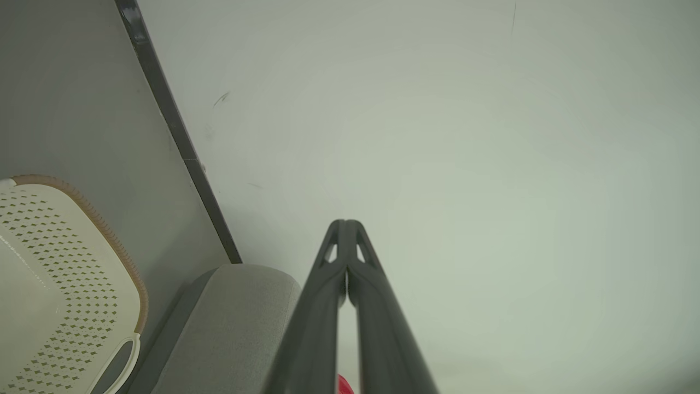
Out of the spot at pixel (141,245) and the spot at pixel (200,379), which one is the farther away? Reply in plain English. From the camera's viewpoint, the farther of the spot at pixel (141,245) and the spot at pixel (200,379) is the spot at pixel (141,245).
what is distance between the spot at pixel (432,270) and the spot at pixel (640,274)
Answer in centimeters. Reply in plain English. The 3D distance between the spot at pixel (432,270) and the spot at pixel (640,274) comes to 73.4 centimetres.
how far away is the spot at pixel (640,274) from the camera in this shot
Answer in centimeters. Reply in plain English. In this image, the depth of the spot at pixel (640,274) is roughly 89.4 centimetres.
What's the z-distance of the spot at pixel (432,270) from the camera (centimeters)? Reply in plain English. The spot at pixel (432,270) is at a depth of 101.0 centimetres.
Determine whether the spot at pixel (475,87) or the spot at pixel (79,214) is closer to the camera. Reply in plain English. For the spot at pixel (475,87) versus the spot at pixel (79,214), closer to the camera is the spot at pixel (79,214).
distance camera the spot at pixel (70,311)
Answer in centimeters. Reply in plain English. The range from the camera to the spot at pixel (70,311) is 40.6 centimetres.
